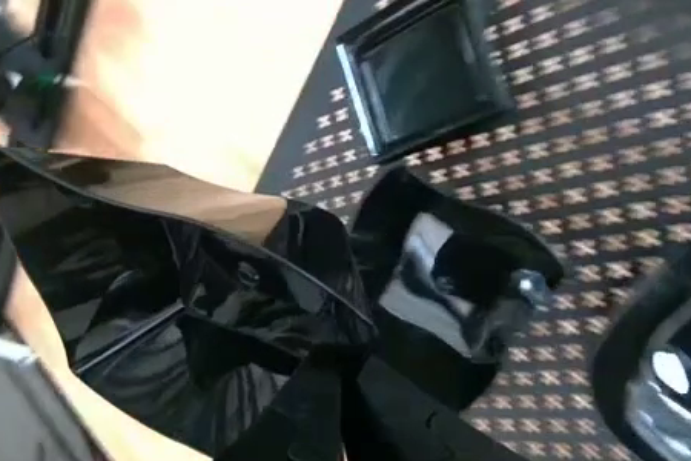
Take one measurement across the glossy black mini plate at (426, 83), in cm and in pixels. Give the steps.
Actual size ≈ 6.4 cm
Opposite edges: (351, 94), (490, 50)
Apparent size = √((490 - 351)² + (94 - 50)²) = 146 px
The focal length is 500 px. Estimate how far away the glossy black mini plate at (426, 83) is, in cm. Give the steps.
Depth = focal length · actual size / apparent size = 500 · 6.4 / 146 = 21.9 cm
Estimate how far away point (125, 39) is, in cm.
58.7
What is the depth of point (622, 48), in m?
0.196
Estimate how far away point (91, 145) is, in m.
0.644
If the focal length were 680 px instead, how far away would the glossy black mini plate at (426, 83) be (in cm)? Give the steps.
Depth = focal length · actual size / apparent size = 680 · 6.4 / 146 = 29.8 cm
